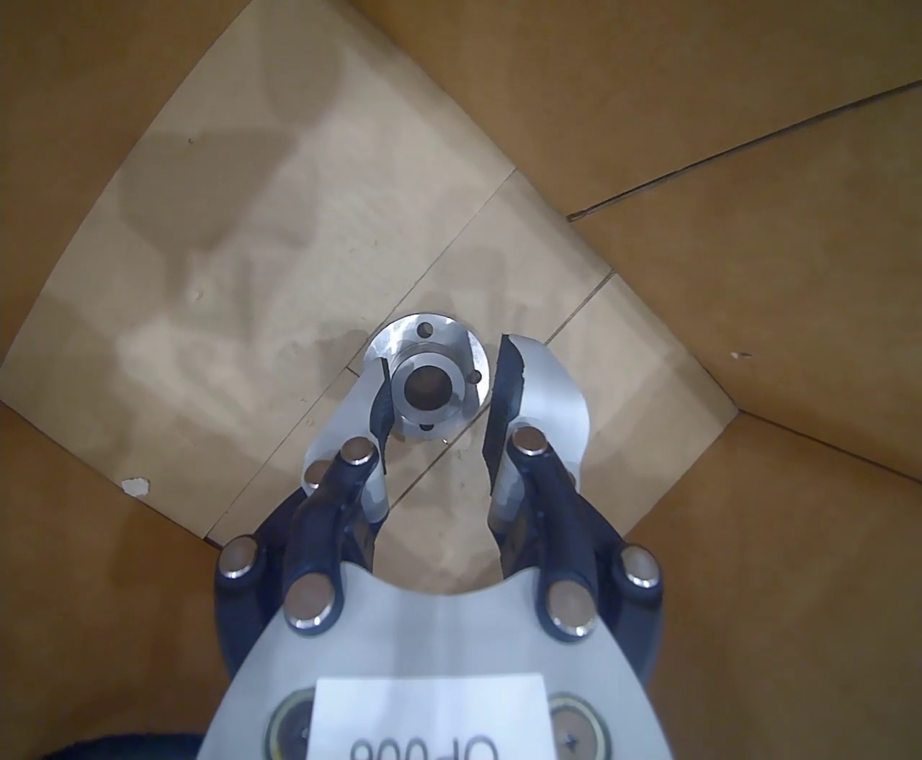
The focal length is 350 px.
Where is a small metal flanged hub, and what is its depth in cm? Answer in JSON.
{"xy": [440, 371], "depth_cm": 14.5}
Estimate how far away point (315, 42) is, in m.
0.12
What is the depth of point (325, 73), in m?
0.12
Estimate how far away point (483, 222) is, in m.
0.14
